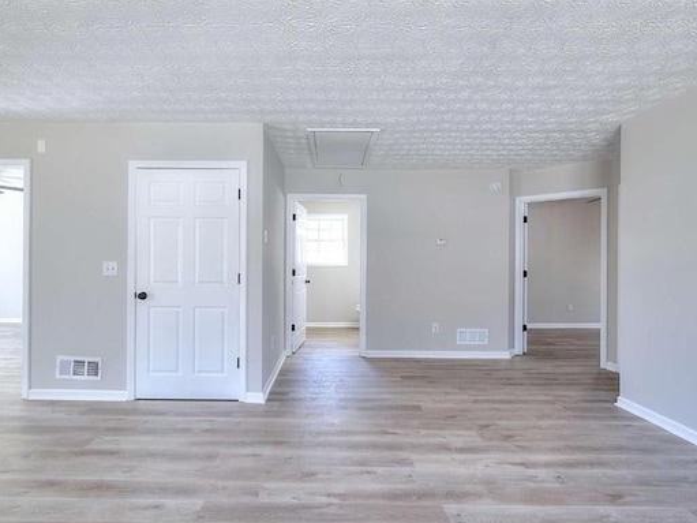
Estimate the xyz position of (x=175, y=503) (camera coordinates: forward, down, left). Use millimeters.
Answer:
(2032, 1157, 832)

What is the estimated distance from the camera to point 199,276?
3.55m

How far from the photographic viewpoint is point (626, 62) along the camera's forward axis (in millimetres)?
2540

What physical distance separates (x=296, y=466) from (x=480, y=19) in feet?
8.11

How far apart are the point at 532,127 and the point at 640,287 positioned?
1506 millimetres

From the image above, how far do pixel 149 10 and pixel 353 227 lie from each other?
5.93 m

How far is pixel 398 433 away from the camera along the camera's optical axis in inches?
116

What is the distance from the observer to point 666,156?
3.22 m

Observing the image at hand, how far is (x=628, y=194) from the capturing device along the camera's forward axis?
3.60m

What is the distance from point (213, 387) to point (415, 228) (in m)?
3.04

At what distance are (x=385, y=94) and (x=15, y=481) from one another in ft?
10.2

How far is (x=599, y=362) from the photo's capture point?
5152mm

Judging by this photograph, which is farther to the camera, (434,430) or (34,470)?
(434,430)

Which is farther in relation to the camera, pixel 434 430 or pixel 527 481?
pixel 434 430

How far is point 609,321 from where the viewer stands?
5015 millimetres

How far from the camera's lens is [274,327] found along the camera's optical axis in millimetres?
4433

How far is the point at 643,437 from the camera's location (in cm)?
297

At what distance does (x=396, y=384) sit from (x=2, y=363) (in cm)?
430

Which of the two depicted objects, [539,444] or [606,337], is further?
[606,337]

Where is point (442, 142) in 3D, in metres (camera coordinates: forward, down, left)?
(4.17, -1.11, -0.88)

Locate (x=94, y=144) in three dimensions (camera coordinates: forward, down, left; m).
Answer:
(3.49, -0.96, 2.09)

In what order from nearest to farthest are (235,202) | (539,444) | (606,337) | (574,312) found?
(539,444), (235,202), (606,337), (574,312)

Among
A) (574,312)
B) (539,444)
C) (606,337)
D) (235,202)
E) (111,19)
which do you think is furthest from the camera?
(574,312)
